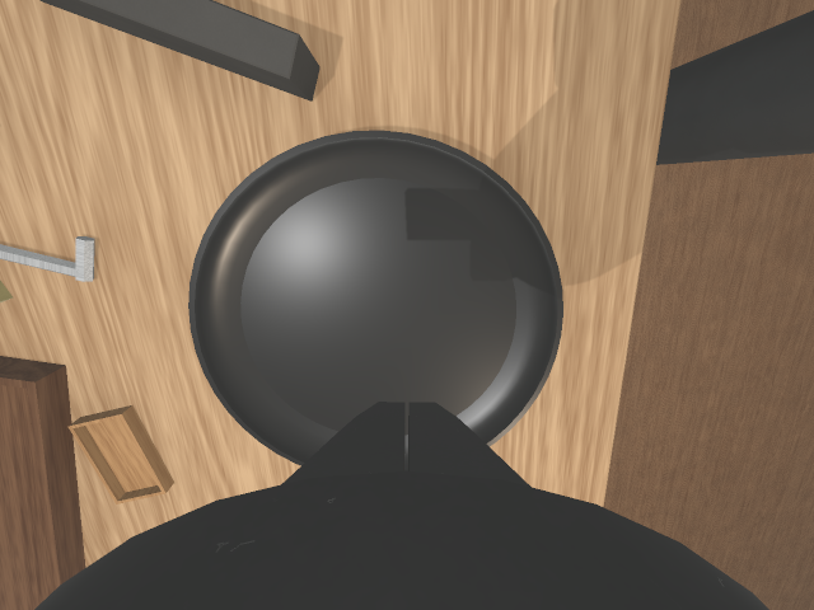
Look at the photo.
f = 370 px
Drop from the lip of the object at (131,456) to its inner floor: 0.9 cm
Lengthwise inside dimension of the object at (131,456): 6.8 cm
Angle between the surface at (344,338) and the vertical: 90°
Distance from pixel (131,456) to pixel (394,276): 24.6 cm
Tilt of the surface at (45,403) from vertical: 1°
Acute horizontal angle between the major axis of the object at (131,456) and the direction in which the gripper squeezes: 76°
